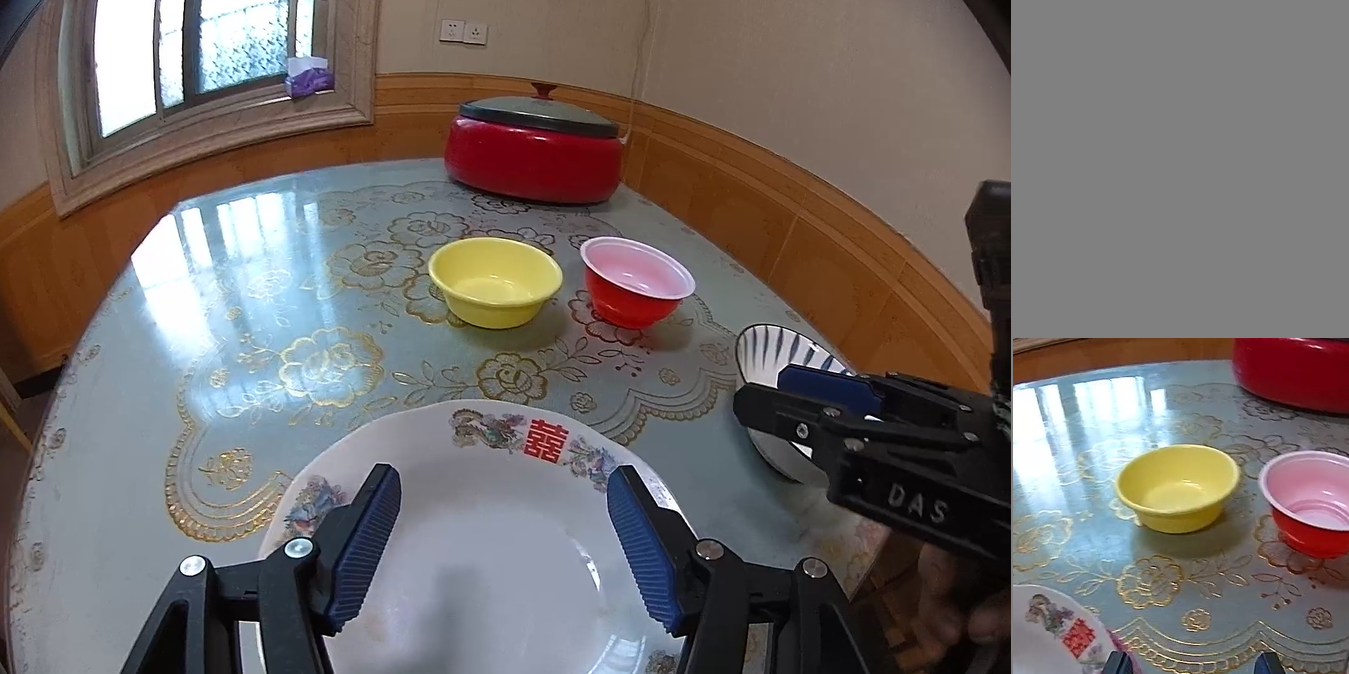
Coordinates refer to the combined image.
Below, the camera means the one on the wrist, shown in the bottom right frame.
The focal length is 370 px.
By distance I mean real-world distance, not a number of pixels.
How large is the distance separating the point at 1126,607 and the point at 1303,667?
132mm

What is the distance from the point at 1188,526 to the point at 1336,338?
0.369 m

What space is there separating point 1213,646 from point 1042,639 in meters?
0.111

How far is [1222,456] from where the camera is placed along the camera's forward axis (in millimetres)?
347

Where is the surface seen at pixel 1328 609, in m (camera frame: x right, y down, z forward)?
(0.106, 0.072, 0.238)

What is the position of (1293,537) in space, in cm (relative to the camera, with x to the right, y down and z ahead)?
(8.6, 2.3, 27.2)

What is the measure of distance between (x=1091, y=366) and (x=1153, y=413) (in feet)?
3.323

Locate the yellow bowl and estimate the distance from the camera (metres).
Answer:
(1177, 488), 0.359 metres

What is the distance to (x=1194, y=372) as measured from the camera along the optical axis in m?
0.707

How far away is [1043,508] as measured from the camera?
372mm

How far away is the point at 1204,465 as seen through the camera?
0.360 meters

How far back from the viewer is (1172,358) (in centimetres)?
135.4

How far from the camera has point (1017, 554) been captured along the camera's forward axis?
319 millimetres

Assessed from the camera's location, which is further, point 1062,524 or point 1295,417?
point 1295,417

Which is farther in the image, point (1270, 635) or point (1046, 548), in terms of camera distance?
point (1046, 548)

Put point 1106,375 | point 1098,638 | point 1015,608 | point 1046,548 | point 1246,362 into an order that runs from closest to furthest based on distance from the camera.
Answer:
point 1098,638 → point 1015,608 → point 1046,548 → point 1246,362 → point 1106,375

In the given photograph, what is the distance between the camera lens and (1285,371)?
50.4 cm

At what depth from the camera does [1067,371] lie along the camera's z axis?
141.2 centimetres
